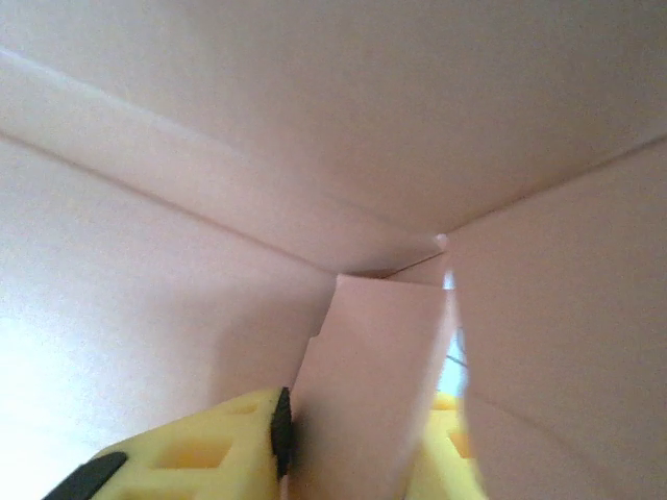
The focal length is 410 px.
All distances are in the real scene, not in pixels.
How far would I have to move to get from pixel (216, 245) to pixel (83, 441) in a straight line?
about 2.1 inches

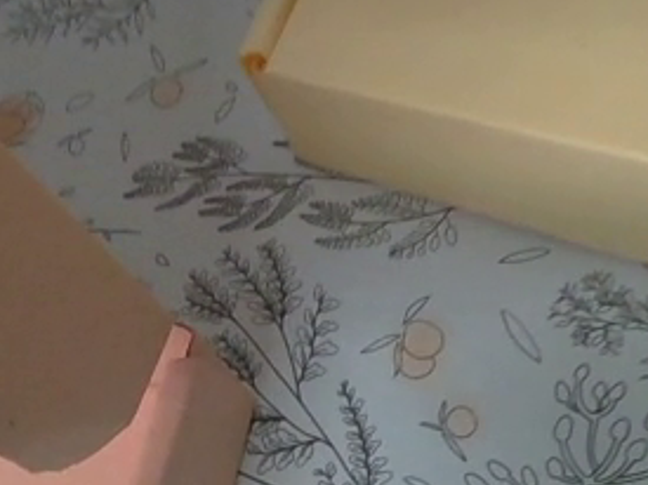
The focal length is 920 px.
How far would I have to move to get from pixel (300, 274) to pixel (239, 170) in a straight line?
about 1.3 inches

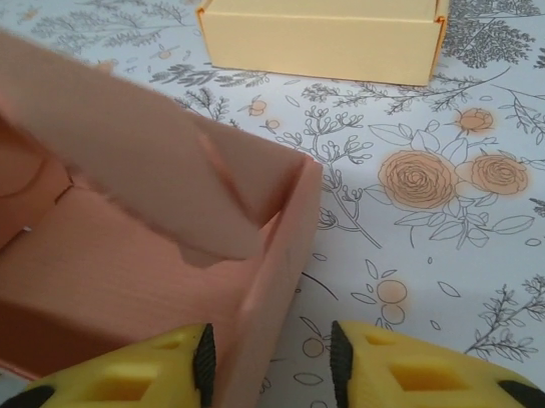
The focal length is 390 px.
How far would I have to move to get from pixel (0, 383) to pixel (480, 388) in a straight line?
about 7.6 inches

